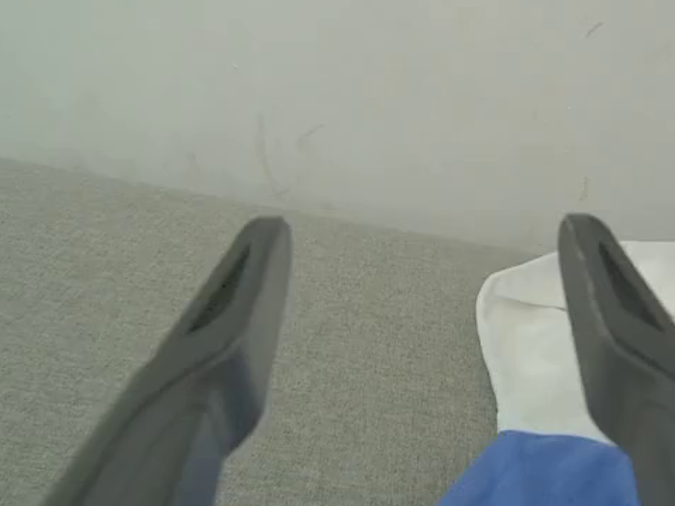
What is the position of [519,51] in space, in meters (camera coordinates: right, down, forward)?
(0.133, -0.148, 0.488)

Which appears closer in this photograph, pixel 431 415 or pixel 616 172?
pixel 431 415

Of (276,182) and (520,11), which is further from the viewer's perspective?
(276,182)

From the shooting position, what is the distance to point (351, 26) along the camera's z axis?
1.660 feet

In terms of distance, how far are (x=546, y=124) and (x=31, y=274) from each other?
358mm

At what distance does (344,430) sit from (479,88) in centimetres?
31.8

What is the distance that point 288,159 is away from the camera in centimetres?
58.0

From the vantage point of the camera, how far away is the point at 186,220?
419 mm

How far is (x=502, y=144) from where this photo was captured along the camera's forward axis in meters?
0.53

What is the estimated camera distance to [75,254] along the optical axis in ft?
1.23

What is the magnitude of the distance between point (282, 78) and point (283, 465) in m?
0.35

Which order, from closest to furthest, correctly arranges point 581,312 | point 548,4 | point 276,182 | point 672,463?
point 672,463
point 581,312
point 548,4
point 276,182

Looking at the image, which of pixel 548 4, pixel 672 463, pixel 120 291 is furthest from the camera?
pixel 548 4

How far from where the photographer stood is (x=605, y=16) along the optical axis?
460 millimetres

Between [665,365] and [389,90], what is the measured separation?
47.4cm

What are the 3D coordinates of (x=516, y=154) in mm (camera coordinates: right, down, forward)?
(140, -76, 535)

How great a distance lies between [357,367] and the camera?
1.025 ft

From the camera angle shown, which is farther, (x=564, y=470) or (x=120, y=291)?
(x=120, y=291)

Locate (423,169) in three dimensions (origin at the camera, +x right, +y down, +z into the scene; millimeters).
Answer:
(68, -66, 560)

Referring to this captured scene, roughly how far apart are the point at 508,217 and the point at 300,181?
0.575ft

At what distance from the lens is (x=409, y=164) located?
56.0cm

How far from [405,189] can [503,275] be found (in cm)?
21.2

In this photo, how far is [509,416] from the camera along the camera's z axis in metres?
0.29
